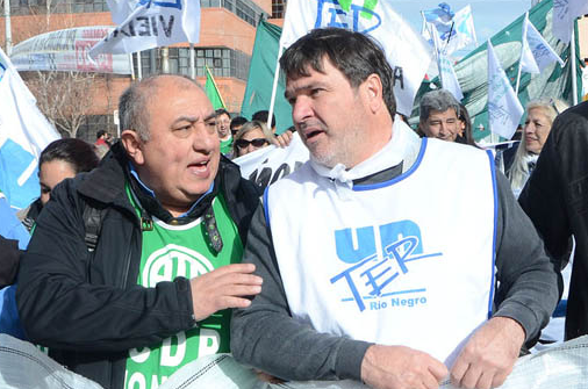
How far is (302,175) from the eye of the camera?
112 inches

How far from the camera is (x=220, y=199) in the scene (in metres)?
3.11

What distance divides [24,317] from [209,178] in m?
0.65

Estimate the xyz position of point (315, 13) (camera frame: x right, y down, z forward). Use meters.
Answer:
(0.16, -1.38, 8.19)

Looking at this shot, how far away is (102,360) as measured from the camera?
2.83 m

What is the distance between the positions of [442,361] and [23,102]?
6.52 metres

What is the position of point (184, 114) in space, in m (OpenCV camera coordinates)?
(-0.31, -0.22, 2.95)

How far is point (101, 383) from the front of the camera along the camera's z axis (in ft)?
9.26

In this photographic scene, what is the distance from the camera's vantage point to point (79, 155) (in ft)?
18.5

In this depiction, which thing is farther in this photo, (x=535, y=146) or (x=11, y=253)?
(x=535, y=146)

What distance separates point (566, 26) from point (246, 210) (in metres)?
8.86

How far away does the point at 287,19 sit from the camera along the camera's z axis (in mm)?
7954

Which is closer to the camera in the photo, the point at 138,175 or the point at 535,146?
the point at 138,175

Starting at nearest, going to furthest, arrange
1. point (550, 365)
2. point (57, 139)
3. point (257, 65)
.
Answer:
point (550, 365) < point (57, 139) < point (257, 65)

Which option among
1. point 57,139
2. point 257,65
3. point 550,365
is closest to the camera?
point 550,365

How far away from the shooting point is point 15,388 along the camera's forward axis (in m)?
2.87

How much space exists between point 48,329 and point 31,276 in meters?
0.18

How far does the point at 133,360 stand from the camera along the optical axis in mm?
2835

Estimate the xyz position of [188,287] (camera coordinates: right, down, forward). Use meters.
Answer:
(-0.27, 0.24, 2.68)

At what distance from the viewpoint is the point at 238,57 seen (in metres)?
58.7

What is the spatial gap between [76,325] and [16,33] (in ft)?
176

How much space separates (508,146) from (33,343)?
18.7ft

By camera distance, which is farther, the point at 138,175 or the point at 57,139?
the point at 57,139
